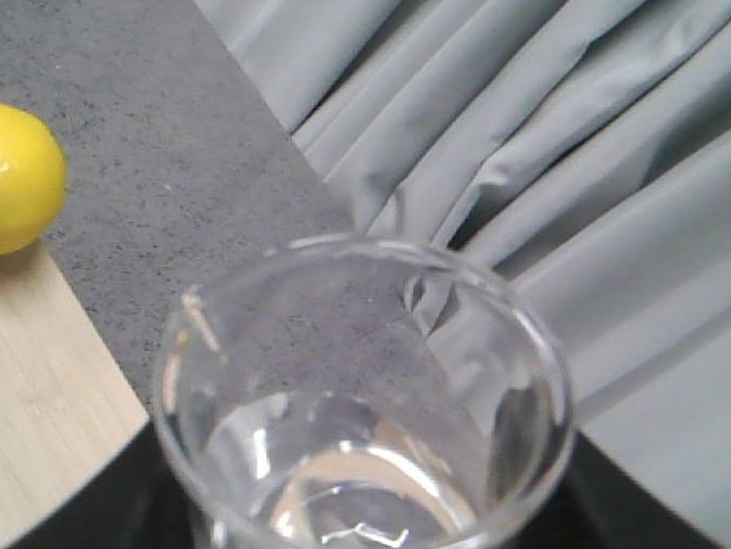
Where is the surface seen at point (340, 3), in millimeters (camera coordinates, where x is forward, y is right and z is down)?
(682, -22, -239)

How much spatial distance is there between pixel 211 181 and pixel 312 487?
483mm

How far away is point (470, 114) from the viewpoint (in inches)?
25.16

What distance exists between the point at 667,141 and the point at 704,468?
247 millimetres

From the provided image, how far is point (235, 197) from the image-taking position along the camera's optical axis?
0.60 m

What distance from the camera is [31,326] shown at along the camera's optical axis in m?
0.37

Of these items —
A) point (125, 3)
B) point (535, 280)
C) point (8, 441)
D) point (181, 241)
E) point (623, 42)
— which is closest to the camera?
point (8, 441)

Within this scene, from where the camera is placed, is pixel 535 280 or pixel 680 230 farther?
pixel 535 280

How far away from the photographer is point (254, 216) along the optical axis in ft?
1.99

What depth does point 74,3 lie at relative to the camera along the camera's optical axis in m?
0.61

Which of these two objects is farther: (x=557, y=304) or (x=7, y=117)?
(x=557, y=304)

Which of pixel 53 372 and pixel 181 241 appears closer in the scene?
pixel 53 372

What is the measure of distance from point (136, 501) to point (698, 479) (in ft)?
1.97

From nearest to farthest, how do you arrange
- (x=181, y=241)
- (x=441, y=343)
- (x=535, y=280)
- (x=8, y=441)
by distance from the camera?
(x=441, y=343) → (x=8, y=441) → (x=181, y=241) → (x=535, y=280)

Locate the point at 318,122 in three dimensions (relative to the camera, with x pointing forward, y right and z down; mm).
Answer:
(723, -44, -142)

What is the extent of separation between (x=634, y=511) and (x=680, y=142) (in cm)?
54.2

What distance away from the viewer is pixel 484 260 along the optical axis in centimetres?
64.0

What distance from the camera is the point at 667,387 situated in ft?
2.09

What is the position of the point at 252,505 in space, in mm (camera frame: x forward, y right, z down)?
(126, -18, 36)

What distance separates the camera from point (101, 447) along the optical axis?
36.4 centimetres

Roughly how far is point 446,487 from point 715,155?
0.49m

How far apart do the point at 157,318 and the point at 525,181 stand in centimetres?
30.8

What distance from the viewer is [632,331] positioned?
634 mm
